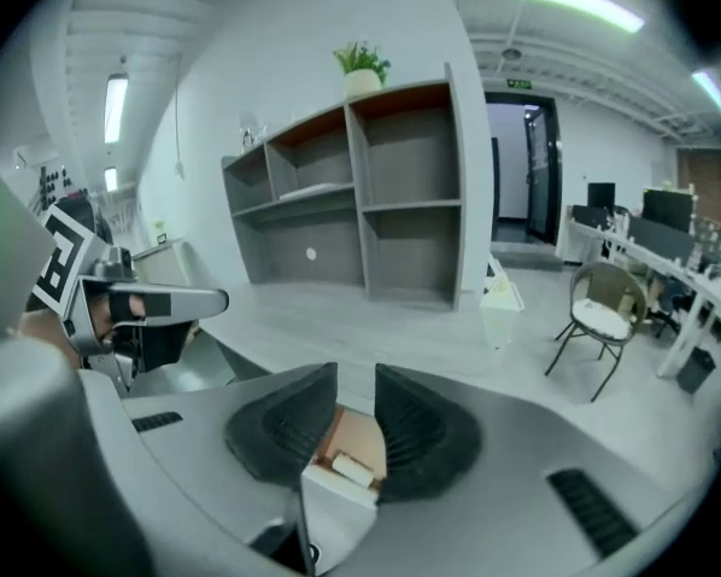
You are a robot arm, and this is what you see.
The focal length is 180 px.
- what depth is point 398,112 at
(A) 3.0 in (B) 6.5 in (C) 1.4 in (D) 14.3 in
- D
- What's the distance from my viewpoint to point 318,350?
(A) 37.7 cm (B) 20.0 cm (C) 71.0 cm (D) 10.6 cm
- A
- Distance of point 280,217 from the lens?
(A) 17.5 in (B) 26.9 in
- B
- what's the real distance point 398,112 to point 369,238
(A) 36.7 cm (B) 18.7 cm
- A
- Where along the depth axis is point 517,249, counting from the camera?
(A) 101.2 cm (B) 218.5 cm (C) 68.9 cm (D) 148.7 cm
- B
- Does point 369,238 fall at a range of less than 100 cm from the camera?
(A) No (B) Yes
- B
